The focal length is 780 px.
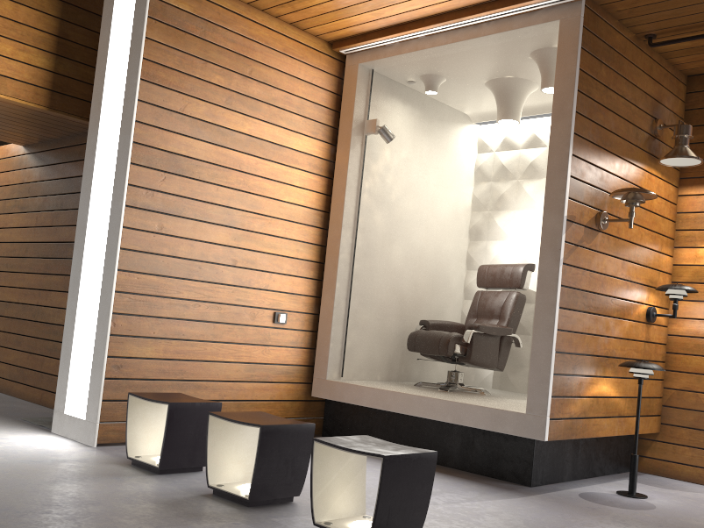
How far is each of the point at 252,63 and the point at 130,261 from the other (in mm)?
1706

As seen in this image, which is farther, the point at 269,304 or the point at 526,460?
the point at 269,304

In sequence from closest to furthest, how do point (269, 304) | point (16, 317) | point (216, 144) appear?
point (216, 144) → point (269, 304) → point (16, 317)

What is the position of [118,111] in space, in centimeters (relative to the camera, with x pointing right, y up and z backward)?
(-149, 97, -500)

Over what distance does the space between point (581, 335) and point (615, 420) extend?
797 millimetres

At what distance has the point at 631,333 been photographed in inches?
213

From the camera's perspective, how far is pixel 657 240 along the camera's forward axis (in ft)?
18.7

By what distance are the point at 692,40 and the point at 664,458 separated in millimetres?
2993

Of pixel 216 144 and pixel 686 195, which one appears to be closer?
pixel 216 144

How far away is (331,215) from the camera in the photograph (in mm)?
6056

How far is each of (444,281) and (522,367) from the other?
1018mm

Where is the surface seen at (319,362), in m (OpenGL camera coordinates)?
(-0.25, -0.76, -5.94)

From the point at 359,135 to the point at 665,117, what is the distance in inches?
90.0

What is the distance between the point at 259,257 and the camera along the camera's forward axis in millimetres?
5617

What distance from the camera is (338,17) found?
18.3 ft

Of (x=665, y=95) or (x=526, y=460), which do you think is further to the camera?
(x=665, y=95)

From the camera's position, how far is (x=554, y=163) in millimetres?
4772

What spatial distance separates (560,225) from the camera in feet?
15.4

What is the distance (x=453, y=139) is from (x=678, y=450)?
318 cm

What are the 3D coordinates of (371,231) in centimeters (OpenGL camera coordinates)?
(15, 25, -621)

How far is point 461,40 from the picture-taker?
5398mm

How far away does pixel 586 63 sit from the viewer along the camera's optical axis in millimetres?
4839

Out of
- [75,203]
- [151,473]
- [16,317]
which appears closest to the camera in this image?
[151,473]
